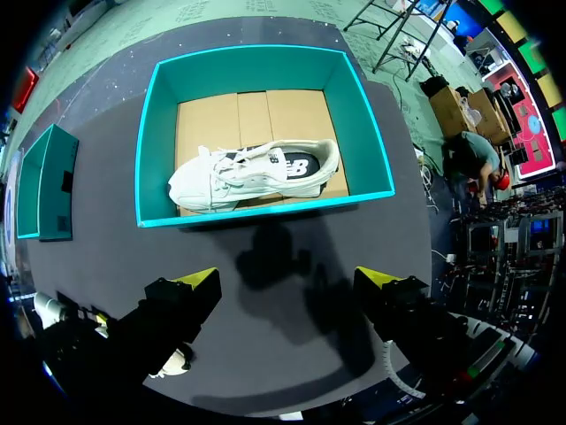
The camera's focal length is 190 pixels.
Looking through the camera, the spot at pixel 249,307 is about 32.6 centimeters away.
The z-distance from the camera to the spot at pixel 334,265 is 36.5 centimeters.
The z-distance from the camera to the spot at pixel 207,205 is 27.5 centimeters.
